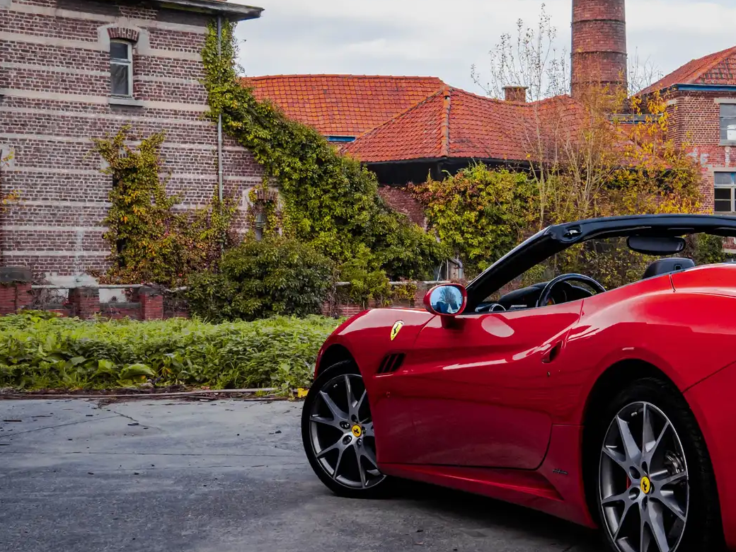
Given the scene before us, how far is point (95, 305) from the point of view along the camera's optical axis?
29.8 meters

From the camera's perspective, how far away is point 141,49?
31310 mm

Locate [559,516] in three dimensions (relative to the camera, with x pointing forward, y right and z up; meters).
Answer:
(5.12, 0.73, -0.92)

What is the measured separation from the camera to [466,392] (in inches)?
220

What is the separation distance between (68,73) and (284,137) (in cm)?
488

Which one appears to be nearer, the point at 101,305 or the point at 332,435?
the point at 332,435

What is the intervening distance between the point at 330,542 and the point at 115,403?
6766 mm

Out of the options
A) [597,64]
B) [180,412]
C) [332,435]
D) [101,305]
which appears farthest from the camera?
[597,64]

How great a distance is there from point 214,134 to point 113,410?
20.9 m

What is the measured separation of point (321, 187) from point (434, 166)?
14.8 meters

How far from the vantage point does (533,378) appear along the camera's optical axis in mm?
5102

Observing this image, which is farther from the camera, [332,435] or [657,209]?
[657,209]

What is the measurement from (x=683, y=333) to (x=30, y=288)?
2629 centimetres

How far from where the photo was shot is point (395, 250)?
31971mm

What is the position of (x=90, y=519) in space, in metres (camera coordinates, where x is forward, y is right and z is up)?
(6.15, -1.21, -1.07)

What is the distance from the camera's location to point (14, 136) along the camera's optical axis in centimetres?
2966

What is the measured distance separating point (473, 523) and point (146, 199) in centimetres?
2525

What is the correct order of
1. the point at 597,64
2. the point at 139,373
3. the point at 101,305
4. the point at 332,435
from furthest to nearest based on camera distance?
1. the point at 597,64
2. the point at 101,305
3. the point at 139,373
4. the point at 332,435

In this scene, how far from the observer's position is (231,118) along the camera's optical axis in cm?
3170

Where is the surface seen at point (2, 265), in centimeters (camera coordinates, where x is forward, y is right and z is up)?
(2948, -754, 21)

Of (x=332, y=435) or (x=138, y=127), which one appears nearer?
(x=332, y=435)

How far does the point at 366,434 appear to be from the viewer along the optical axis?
6.47m

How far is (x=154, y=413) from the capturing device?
11.0 metres
